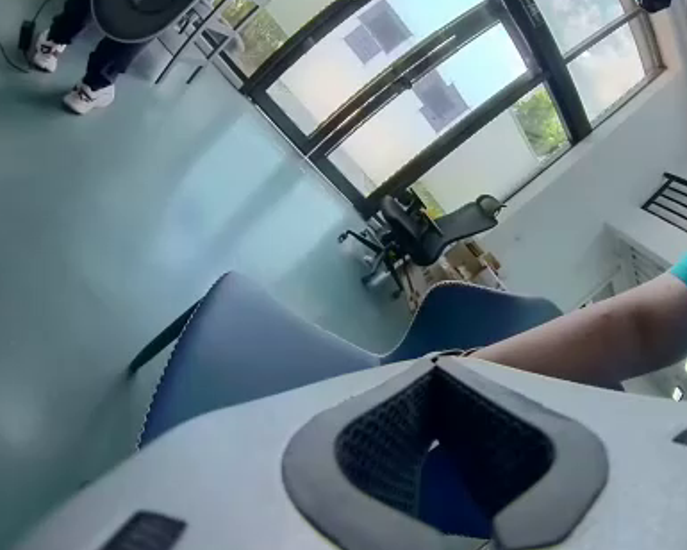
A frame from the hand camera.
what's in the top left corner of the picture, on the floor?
a person's feet in white sneakers
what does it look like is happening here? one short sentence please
someone seems to be reaching an arm in and handling or steadying the camera device, with no clear task on an object yet.
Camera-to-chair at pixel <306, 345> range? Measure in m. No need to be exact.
About 0.5 m.
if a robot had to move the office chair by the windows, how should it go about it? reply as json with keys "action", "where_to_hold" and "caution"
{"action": "push or pull it slowly along the floor", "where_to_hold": "the backrest or the seat edge", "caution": "it can roll or swivel, so keep it steady and watch out for the boxes nearby"}
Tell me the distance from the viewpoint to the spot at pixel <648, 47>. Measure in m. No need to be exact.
About 1.2 m.
